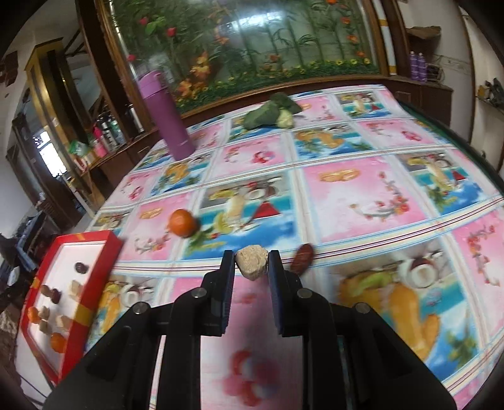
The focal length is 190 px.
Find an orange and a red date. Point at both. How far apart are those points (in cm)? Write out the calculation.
Orange: at (182, 223), depth ≈ 21.2 cm
Red date: at (301, 254), depth ≈ 14.9 cm
Difference in the image plane ≈ 12.0 cm
Depth difference = 21.2 − 14.9 = 6.3 cm
Straight-line distance = √(difference in the image plane² + depth difference²) = √(12.0² + 6.3²) = 13.6 cm
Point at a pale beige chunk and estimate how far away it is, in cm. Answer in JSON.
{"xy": [252, 260], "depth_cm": 12.1}
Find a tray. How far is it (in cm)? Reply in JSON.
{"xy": [94, 283], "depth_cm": 18.2}
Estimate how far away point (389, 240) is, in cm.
14.1
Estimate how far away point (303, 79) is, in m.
1.020
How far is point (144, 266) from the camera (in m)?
0.210
